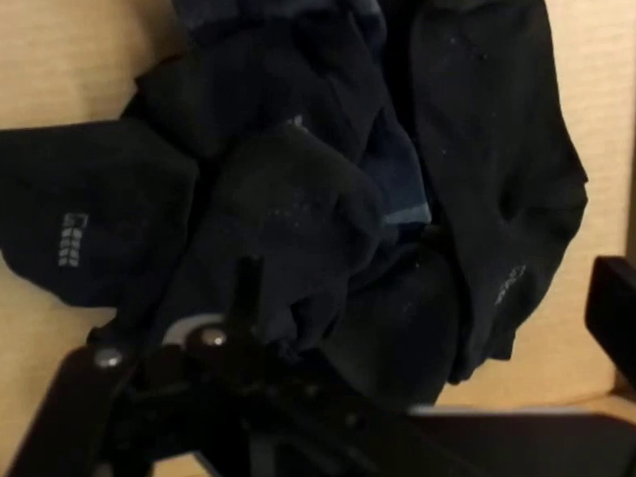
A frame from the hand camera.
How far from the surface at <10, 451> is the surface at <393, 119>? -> The distance is about 0.265 metres.
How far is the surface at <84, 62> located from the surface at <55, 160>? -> They're about 0.047 metres apart.
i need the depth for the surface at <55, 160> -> About 0.232 metres.
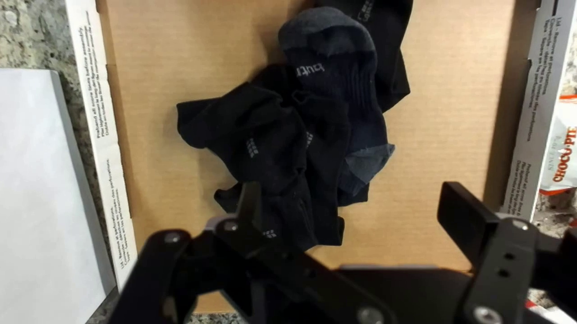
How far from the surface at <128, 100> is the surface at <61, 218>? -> The distance is about 0.117 metres.
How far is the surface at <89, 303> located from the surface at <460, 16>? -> They're about 0.431 metres apart.
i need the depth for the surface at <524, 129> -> About 0.316 metres.
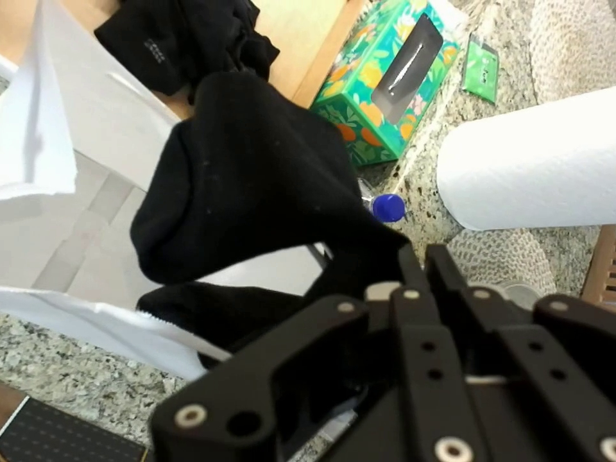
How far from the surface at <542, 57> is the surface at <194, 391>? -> The distance is about 0.863 metres.
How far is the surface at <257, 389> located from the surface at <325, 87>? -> They're about 0.561 metres apart.
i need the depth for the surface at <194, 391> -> About 0.093 metres.
